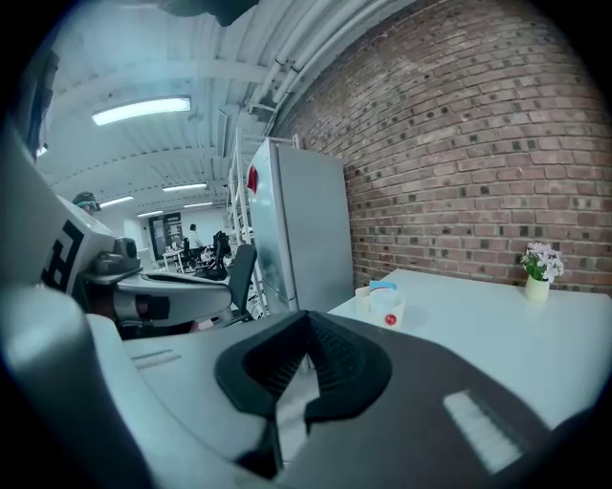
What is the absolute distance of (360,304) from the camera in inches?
15.93

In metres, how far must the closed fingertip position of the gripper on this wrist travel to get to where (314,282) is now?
0.729

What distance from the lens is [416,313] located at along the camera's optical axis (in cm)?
38.0

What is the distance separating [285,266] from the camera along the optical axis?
70.4 centimetres

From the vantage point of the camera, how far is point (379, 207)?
0.824m

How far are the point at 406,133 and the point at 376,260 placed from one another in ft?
2.562

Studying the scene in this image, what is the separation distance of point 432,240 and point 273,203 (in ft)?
2.658

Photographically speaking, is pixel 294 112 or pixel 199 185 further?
pixel 199 185

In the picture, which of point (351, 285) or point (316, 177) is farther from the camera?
point (351, 285)

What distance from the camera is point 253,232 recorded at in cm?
102.7

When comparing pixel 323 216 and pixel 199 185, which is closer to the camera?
pixel 323 216

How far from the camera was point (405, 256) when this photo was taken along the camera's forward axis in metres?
0.730

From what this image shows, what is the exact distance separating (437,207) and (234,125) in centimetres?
245.2

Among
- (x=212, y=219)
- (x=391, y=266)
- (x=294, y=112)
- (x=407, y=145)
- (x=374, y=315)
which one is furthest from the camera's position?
(x=212, y=219)

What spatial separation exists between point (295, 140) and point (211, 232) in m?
4.629

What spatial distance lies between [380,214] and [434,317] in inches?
25.16

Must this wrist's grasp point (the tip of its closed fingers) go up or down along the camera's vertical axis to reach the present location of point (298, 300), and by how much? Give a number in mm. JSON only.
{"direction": "down", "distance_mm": 272}

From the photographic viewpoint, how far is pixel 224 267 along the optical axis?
87.17 inches

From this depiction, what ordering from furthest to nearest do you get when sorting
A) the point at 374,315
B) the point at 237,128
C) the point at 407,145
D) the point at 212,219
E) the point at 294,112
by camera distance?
the point at 212,219
the point at 294,112
the point at 237,128
the point at 407,145
the point at 374,315

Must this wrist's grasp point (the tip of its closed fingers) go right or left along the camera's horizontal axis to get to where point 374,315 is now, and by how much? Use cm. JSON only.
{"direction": "right", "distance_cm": 19.1}

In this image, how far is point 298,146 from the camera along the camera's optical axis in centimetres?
128.0

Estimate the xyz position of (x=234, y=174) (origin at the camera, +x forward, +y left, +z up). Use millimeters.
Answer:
(1688, 963, 879)

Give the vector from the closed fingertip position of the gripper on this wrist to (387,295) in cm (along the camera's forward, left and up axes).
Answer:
(25.3, -22.9, -9.9)

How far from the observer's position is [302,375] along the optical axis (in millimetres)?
764

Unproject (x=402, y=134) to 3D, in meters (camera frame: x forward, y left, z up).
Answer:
(0.593, -0.508, 0.578)

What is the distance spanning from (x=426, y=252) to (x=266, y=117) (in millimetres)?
2229

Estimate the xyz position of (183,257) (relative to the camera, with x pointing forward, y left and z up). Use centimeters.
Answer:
(409.6, 433.6, -57.2)
